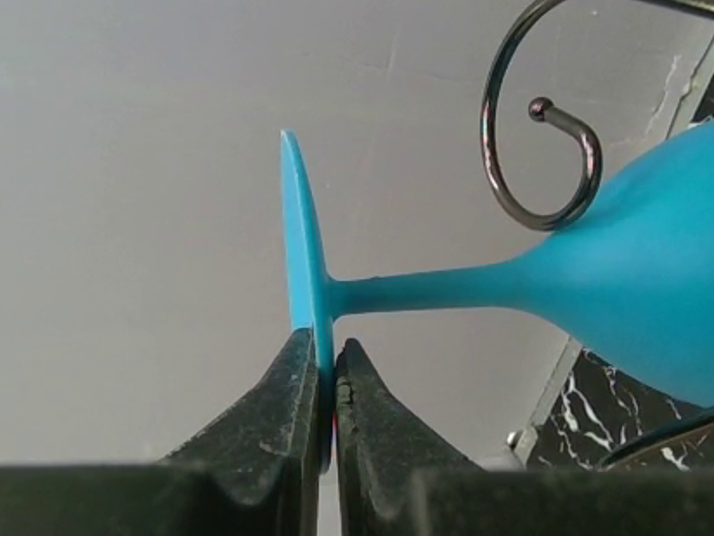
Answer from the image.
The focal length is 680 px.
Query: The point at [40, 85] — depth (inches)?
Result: 15.7 inches or so.
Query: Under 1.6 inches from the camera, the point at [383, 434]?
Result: No
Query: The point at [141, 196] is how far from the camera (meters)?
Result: Close to 0.456 meters.
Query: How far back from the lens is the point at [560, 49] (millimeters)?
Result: About 488 millimeters from the camera.
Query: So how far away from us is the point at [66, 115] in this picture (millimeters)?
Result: The point at [66, 115] sits about 412 millimeters away.
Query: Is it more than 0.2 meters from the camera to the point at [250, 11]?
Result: Yes
